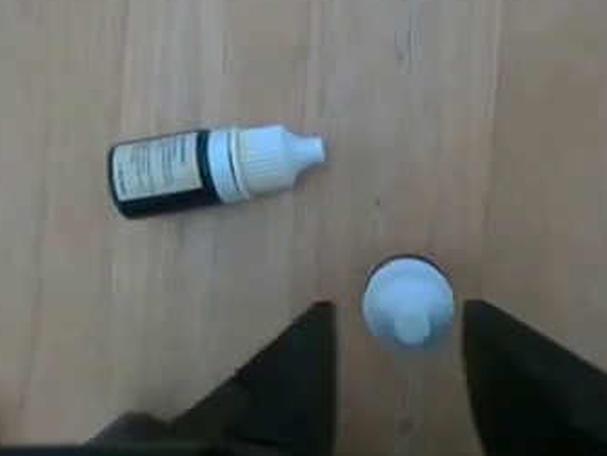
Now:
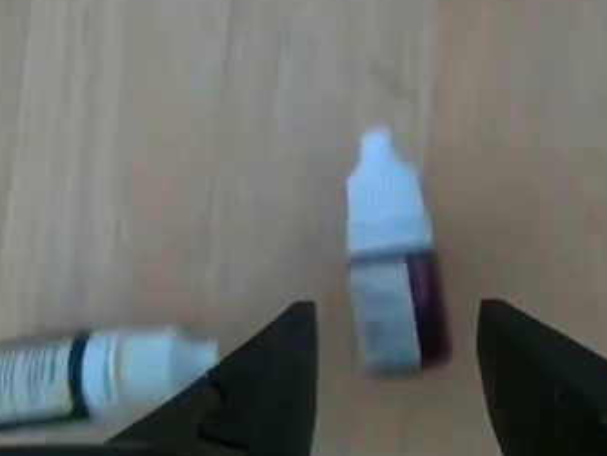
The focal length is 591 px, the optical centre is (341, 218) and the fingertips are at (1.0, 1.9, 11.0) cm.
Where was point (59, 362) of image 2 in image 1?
[187, 148]
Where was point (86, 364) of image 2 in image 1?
[211, 149]
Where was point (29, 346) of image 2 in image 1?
[160, 137]
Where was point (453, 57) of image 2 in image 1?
out of view
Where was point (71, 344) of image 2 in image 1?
[196, 135]
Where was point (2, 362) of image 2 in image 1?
[139, 149]
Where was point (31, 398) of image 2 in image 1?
[166, 177]
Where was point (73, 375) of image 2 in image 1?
[201, 158]
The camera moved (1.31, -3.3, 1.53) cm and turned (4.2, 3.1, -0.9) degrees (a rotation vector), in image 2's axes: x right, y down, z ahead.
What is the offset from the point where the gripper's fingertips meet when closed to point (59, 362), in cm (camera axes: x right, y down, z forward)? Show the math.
Same point in image 1: (187, 148)
Lens distortion: small
With the camera's turn undone = (187, 148) rotated by (-4.2, -3.1, 0.9) degrees = (154, 188)
Disparity in y = 188 − 362 = -174 px
Pixels from centre = 188 − 218 = -30 px
Depth = (focal length × move down − pixels from centre × move ahead) / disparity = (591 × (-3.3) − (-30) × 1.53) / (-174) = (-1950.3 − (-45.9)) / (-174) = -1904.4 / (-174) = 10.9 cm
Right of the camera = (x − centre x) × depth / focal length = (59 − 341) × 10.9 / 591 = -5.2 cm
Down from the camera = (y − centre y) × depth / focal length = (362 − 218) × 10.9 / 591 = 2.7 cm
From the fingertips = (right, down, depth) − fingertips = (-5.2, 2.7, 10.9) − (1.0, 1.9, 11.0) = (-6.2, 0.8, -0.1) cm
Would the fingertips close on that exact spot? no
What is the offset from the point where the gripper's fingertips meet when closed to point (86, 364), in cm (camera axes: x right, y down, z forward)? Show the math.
Same point in image 1: (211, 149)
Lens distortion: small
With the camera's turn undone = (211, 149) rotated by (-4.2, -3.1, 0.9) degrees = (179, 190)
Disparity in y = 190 − 364 = -174 px
Pixels from centre = 190 − 218 = -28 px
Depth = (focal length × move down − pixels from centre × move ahead) / disparity = (591 × (-3.3) − (-28) × 1.53) / (-174) = (-1950.3 − (-42.84)) / (-174) = -1907.46 / (-174) = 11.0 cm
Right of the camera = (x − centre x) × depth / focal length = (86 − 341) × 11.0 / 591 = -4.7 cm
Down from the camera = (y − centre y) × depth / focal length = (364 − 218) × 11.0 / 591 = 2.7 cm
From the fingertips = (right, down, depth) − fingertips = (-4.7, 2.7, 11.0) − (1.0, 1.9, 11.0) = (-5.7, 0.8, 0.0) cm
Would the fingertips close on that exact spot? no
